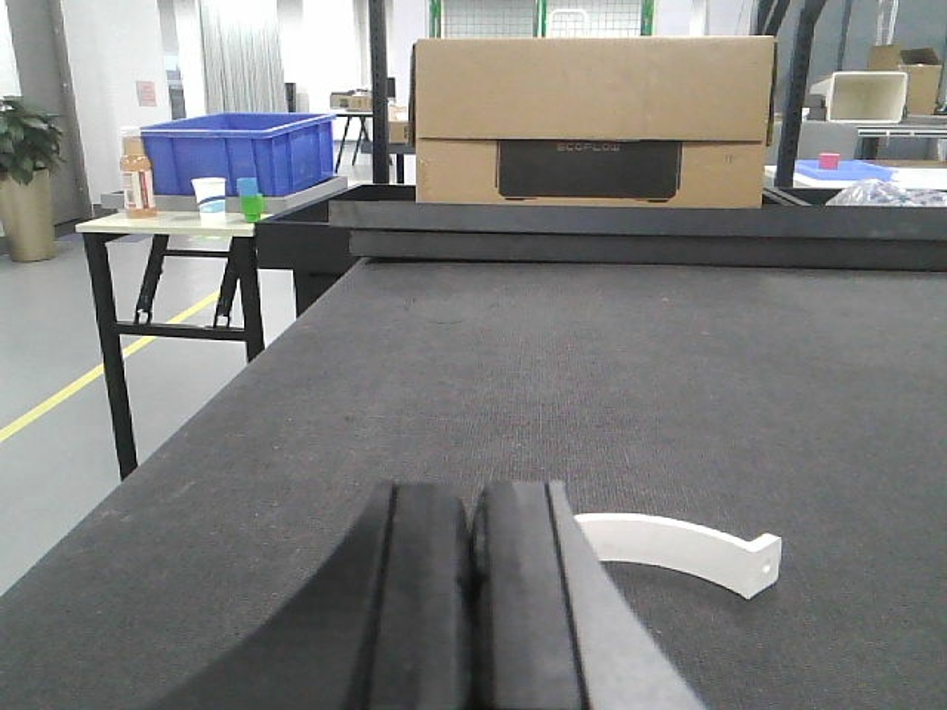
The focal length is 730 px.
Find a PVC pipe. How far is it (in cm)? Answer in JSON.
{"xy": [681, 545], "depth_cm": 36.3}
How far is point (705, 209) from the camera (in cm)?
98.3
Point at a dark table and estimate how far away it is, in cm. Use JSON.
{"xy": [592, 372], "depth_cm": 62.1}
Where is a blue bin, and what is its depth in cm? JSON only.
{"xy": [237, 153], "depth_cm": 158.9}
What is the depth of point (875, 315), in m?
0.766
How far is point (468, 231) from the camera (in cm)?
102.1
